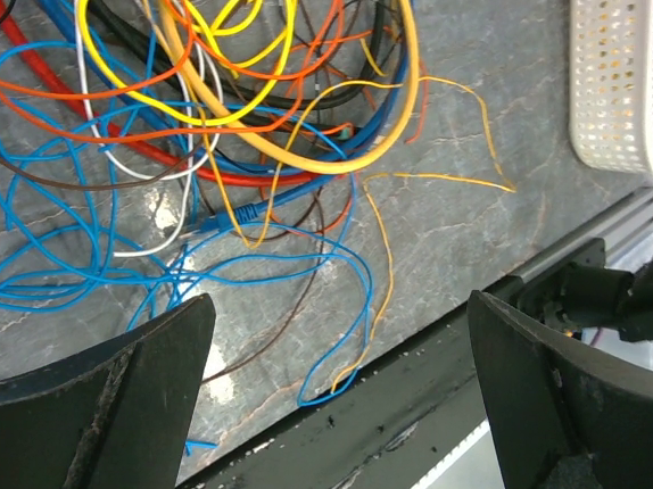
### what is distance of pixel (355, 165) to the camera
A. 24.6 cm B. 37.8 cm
A.

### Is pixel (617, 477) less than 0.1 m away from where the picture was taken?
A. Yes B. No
A.

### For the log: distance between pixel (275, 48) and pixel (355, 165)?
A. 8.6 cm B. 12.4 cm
A.

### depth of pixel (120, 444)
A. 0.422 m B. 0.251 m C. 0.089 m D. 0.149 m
C.

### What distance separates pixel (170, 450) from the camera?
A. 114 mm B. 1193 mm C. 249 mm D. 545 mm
A.

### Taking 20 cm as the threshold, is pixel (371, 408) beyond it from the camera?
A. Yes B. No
A.

